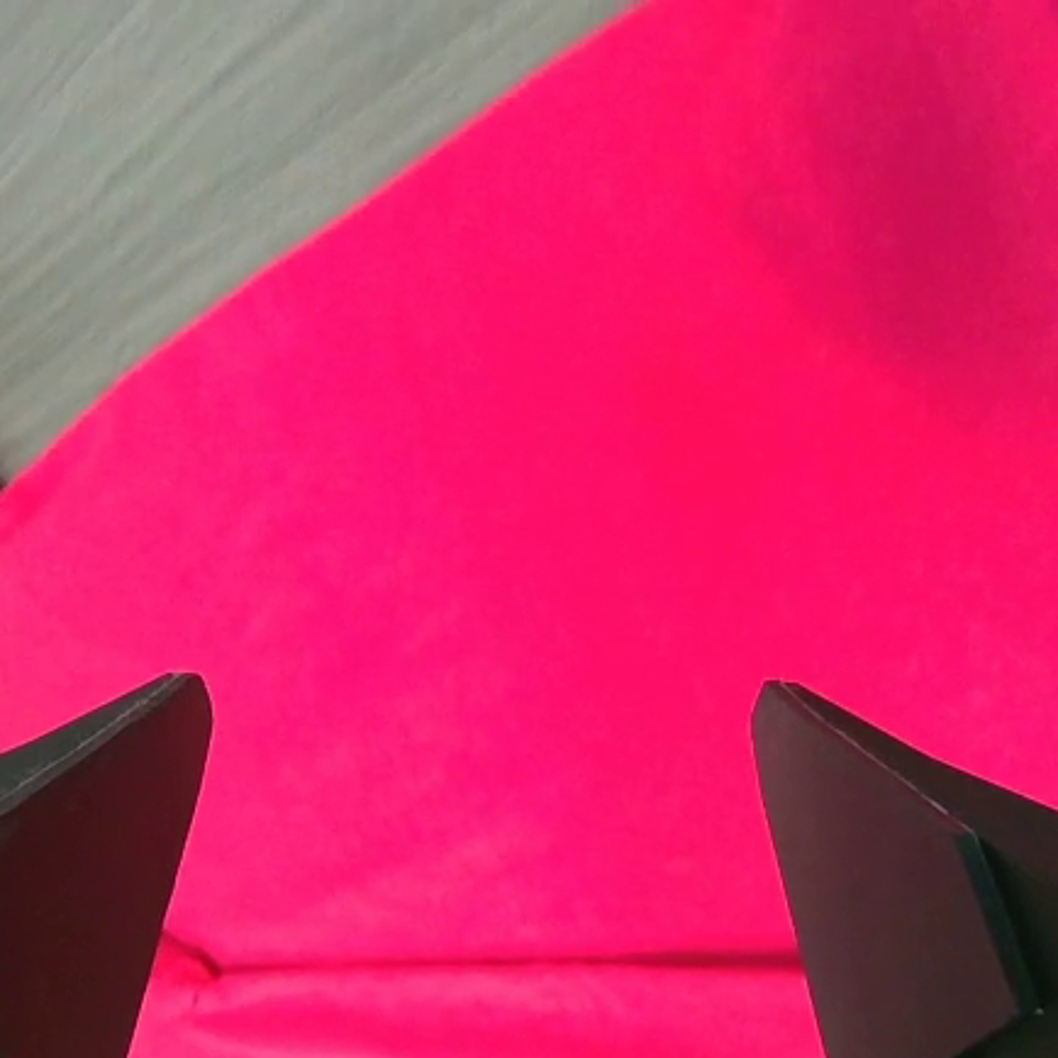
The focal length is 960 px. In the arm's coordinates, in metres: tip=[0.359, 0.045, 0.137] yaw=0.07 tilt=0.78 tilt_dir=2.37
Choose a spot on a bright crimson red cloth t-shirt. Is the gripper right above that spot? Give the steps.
Bright crimson red cloth t-shirt: at (771, 354)
Going straight down, the gripper lands at: (737, 533)
Offset right in the picture ≈ 0.005 m
Offset up in the picture ≈ 0.045 m
Picture right, in the arm's axes = (cos(yaw), sin(yaw)) = (cos(0.07), sin(0.07)) = (0.998, 0.070)
Picture up, in the arm's axes = (-sin(yaw), cos(yaw)) = (-0.070, 0.998)
Move = offset right × picture right + offset up × picture up = 0.005 × (0.998, 0.070) + 0.045 × (-0.070, 0.998) = (0.002, 0.045) m
New position = tip + move = (0.359, 0.045) + (0.002, 0.045) = (0.361, 0.090) m
Distance to move = √(0.002² + 0.045²) = 0.045 m
Lined up (within 0.02 m)? 0.045 ≥ 0.02, so no
